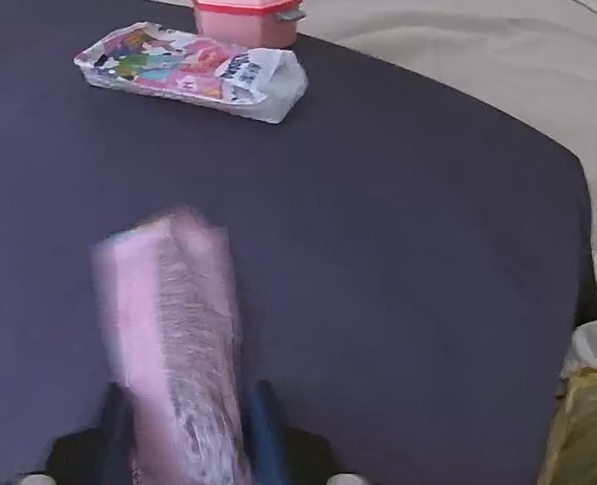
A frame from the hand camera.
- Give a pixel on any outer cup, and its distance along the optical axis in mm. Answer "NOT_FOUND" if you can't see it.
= NOT_FOUND
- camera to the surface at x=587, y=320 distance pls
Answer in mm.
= 224
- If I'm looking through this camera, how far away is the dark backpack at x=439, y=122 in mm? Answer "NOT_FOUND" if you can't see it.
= NOT_FOUND
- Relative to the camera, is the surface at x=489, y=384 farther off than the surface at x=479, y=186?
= no
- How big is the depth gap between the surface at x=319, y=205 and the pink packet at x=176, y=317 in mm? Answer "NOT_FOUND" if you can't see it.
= 54
